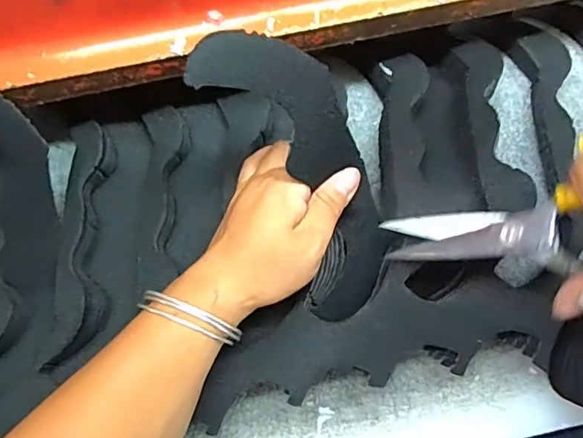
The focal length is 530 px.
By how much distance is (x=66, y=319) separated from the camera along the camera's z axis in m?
0.368

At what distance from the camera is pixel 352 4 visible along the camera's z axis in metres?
0.348

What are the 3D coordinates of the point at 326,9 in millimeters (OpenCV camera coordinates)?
(24, -139, 349)

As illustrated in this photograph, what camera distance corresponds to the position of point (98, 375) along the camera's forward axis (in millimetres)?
300

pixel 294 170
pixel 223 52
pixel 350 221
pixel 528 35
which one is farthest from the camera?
pixel 528 35

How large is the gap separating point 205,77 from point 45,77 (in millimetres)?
137

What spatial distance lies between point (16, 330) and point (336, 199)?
0.244 m

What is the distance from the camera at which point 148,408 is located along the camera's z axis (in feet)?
0.981

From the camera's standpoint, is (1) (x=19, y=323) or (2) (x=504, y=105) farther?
(2) (x=504, y=105)

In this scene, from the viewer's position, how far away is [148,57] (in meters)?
0.352

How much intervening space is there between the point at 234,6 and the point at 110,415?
26.0 cm

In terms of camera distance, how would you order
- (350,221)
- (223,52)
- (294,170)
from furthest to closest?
(350,221), (294,170), (223,52)

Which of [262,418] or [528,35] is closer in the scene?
[262,418]

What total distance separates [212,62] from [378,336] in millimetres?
194

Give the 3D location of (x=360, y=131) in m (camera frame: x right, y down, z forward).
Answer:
(0.056, -0.070, 0.424)

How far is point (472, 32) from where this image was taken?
1.375ft

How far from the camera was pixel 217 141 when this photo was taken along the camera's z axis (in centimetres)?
41.9

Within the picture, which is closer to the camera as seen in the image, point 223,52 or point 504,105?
point 223,52

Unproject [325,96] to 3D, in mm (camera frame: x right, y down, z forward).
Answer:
(20, -71, 305)

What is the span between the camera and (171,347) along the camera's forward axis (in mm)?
309

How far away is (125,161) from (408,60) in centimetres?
23.3

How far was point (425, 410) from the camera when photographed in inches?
14.37

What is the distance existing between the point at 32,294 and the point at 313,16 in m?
0.274
